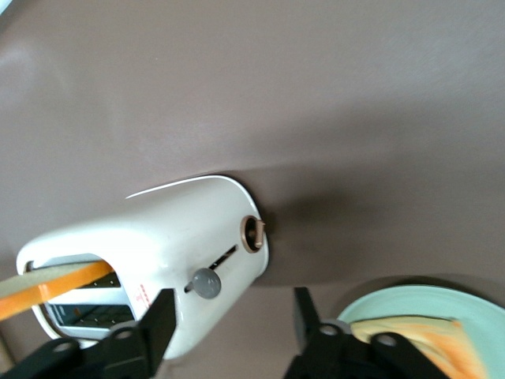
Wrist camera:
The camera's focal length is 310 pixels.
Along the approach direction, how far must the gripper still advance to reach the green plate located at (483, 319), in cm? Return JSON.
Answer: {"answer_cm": 11.6}
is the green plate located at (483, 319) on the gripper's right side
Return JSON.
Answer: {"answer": true}
